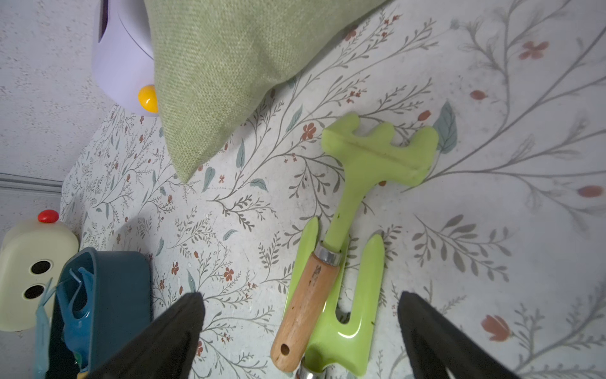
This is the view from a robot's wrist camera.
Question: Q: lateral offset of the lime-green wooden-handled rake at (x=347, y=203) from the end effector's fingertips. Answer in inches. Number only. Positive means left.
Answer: -1.3

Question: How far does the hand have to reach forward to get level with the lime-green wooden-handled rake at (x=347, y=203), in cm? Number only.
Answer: 6.4

